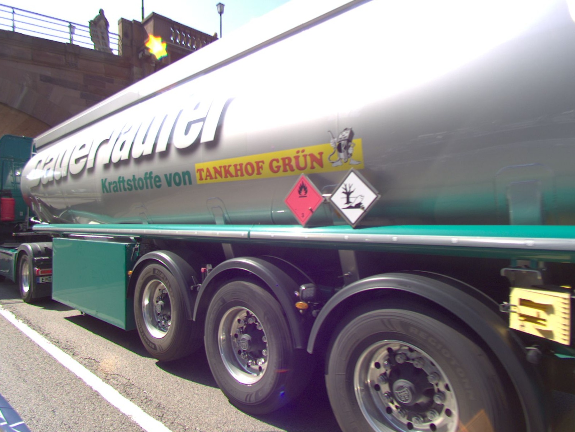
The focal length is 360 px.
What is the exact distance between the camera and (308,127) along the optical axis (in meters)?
2.51

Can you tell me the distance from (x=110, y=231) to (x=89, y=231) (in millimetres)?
683

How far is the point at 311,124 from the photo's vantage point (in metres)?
2.51

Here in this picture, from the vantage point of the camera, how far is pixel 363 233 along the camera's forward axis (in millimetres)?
2120

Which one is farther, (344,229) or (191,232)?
(191,232)

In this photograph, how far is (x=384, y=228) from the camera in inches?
80.8

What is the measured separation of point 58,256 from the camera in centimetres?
633

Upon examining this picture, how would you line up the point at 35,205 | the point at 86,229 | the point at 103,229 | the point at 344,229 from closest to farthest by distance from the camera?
the point at 344,229 → the point at 103,229 → the point at 86,229 → the point at 35,205

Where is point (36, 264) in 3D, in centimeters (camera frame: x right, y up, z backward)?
(-443, -83, -614)

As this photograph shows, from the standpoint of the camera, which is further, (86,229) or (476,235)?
(86,229)

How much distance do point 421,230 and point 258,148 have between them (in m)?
1.40

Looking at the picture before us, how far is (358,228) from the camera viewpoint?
2.18 metres

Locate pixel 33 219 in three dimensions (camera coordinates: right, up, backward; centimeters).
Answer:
(-612, -8, -838)

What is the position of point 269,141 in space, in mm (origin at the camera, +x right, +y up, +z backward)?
(-139, 553, -2729)

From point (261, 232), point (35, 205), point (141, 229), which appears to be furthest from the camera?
point (35, 205)

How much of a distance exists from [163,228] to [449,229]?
104 inches

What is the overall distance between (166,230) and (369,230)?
215 cm

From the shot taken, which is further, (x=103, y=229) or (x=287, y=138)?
(x=103, y=229)

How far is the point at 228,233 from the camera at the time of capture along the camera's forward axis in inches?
114

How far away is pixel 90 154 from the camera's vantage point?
5133 millimetres

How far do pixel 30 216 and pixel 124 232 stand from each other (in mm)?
5940

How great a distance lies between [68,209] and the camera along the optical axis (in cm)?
571

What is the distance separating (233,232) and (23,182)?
7204 millimetres
